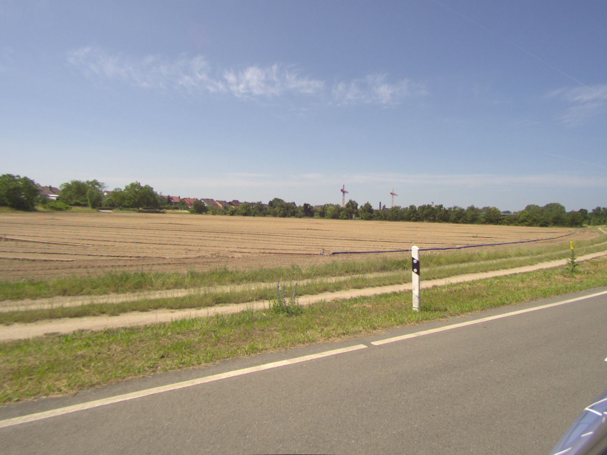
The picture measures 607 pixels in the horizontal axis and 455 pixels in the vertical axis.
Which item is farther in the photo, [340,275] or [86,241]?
[86,241]

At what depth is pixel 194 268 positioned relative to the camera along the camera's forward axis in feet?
37.1

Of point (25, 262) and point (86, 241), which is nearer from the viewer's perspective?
point (25, 262)

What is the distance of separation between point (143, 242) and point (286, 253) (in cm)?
957

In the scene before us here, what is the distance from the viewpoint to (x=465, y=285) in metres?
10.1

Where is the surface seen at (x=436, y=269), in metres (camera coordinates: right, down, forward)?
(4.37, 1.31, 12.48)

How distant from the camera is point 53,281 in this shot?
8.45 m

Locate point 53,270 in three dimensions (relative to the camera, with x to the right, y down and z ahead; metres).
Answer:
(-6.98, 1.17, 10.37)

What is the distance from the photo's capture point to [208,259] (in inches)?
554

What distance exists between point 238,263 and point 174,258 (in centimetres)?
262

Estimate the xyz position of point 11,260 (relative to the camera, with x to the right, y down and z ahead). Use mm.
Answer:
(-9704, 1057, 12301)

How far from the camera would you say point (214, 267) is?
11.8 metres

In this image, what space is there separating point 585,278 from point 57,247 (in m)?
20.7

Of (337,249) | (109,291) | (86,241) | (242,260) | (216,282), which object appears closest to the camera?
(109,291)

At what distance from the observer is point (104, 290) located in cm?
854

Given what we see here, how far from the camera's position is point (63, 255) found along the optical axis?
13.8m

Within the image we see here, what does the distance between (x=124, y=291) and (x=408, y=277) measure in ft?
25.8

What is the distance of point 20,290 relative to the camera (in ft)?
26.1

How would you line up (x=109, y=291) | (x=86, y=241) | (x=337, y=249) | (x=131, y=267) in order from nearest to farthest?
(x=109, y=291) → (x=131, y=267) → (x=337, y=249) → (x=86, y=241)

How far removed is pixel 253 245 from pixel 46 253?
1016cm

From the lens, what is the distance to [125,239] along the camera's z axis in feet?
76.6

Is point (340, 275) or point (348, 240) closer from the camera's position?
point (340, 275)

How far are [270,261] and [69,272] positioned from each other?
256 inches
